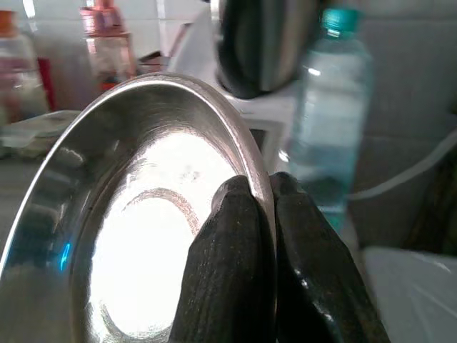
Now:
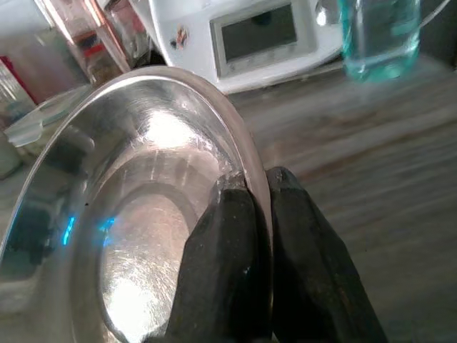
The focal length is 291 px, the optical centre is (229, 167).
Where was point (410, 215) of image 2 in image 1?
out of view
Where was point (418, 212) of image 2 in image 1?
out of view
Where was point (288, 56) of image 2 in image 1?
hidden
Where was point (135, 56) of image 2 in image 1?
hidden
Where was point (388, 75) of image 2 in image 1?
hidden
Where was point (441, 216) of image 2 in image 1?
out of view
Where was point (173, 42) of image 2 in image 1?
hidden
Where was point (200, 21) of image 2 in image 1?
hidden
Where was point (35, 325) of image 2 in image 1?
out of view
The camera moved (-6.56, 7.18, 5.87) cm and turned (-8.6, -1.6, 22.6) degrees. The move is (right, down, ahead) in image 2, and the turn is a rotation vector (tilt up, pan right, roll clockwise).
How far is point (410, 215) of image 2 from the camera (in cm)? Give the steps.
In image 1: out of view, so can't triangulate
Depth ≈ 15.3 cm
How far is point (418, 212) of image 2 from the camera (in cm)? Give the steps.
In image 1: out of view, so can't triangulate
Depth ≈ 15.3 cm
